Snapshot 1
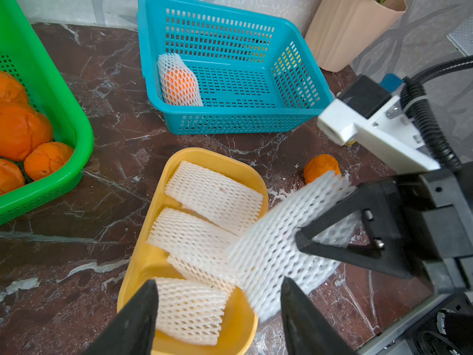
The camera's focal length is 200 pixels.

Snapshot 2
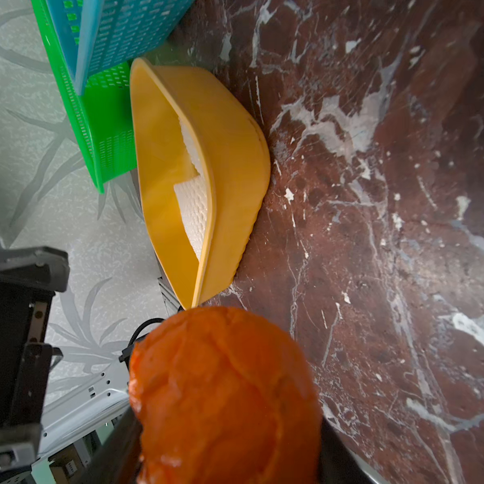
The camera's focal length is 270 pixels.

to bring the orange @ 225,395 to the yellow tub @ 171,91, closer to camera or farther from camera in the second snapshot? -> Farther.
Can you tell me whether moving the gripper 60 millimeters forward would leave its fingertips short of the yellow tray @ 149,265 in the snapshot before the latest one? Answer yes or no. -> Yes.
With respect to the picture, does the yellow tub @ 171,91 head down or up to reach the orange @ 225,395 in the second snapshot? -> Down.
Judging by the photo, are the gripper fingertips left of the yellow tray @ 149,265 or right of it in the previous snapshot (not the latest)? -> Right.
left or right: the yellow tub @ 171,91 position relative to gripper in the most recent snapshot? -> Left.
